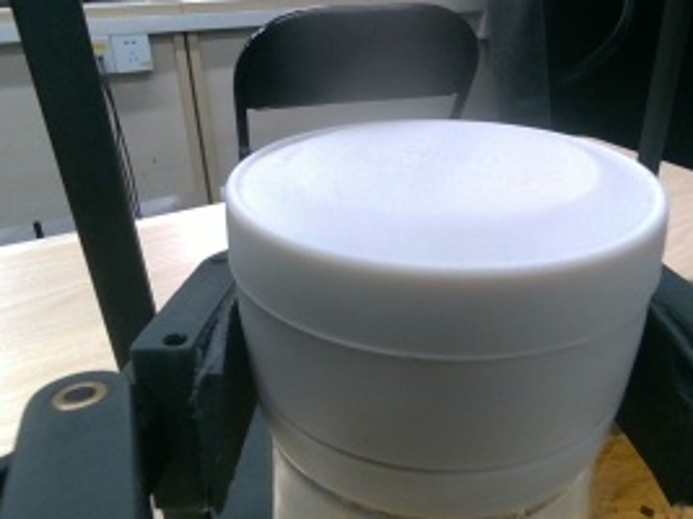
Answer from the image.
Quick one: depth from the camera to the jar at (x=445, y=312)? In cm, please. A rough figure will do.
6
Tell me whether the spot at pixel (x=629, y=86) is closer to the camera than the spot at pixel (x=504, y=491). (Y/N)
N.
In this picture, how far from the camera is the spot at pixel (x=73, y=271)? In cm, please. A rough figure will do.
43
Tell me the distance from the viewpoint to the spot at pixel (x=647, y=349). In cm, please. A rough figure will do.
8
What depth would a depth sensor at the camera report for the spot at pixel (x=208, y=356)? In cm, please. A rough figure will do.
7
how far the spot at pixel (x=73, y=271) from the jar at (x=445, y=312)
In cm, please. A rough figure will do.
43
